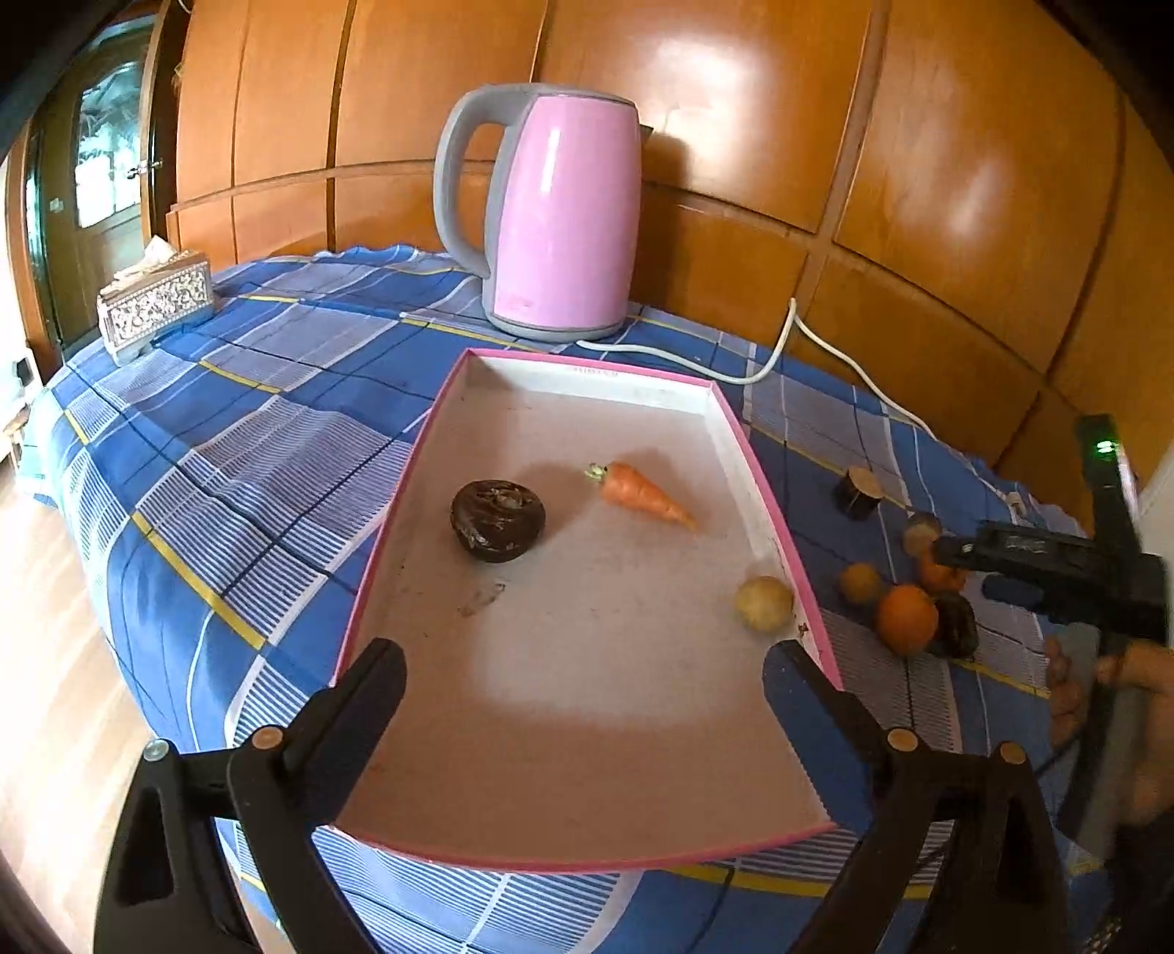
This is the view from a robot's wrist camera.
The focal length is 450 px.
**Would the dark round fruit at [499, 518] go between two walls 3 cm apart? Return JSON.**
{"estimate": false}

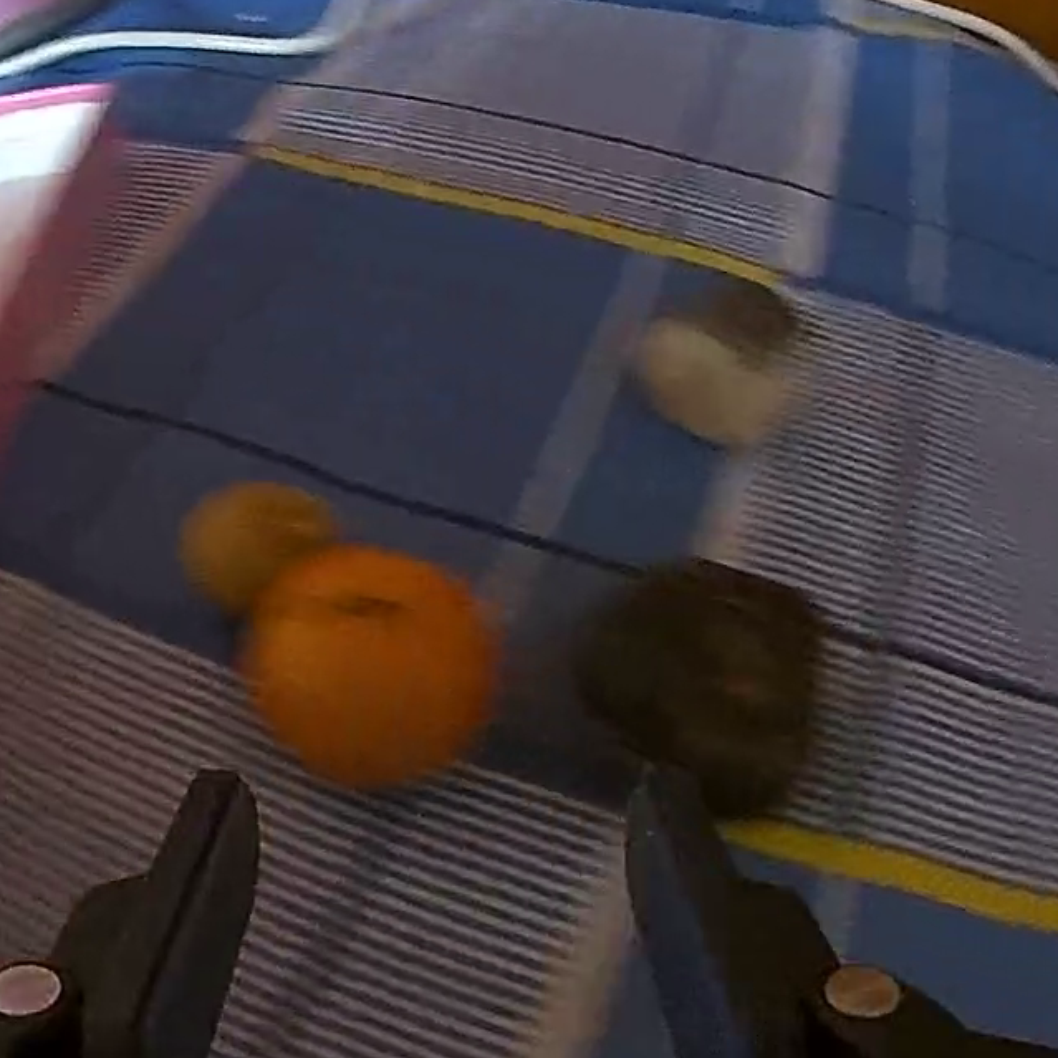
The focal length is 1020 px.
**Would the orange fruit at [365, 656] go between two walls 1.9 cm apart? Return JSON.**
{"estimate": false}

